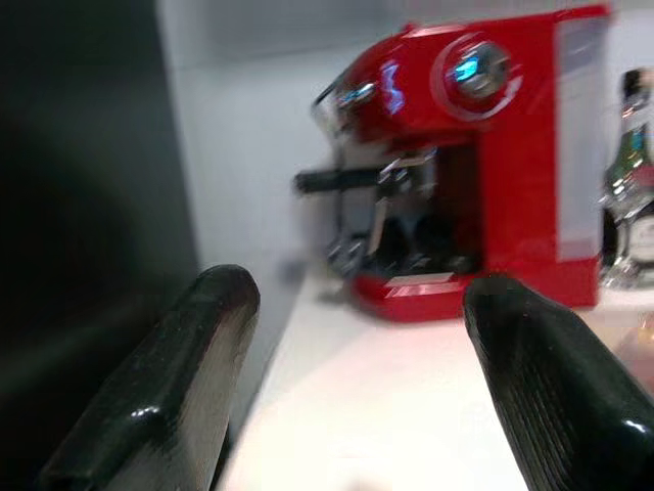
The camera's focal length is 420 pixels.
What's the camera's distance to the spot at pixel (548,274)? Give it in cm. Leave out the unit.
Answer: 41.5
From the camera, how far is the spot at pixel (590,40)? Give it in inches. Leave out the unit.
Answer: 14.8
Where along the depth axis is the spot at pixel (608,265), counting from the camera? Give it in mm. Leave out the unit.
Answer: 498
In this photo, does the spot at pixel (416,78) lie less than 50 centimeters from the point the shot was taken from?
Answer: Yes.
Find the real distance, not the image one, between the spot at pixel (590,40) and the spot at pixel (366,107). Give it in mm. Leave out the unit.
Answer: 211
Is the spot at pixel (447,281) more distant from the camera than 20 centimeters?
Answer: Yes.
